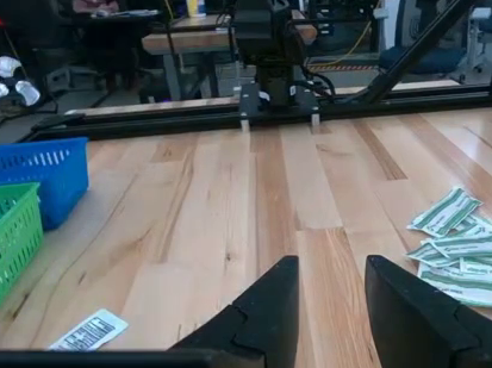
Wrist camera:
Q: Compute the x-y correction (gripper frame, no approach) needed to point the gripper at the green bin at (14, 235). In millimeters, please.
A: Left by 231 millimetres, down by 65 millimetres
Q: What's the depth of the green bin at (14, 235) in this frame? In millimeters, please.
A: 295 millimetres
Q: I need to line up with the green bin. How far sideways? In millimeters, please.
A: Left by 231 millimetres
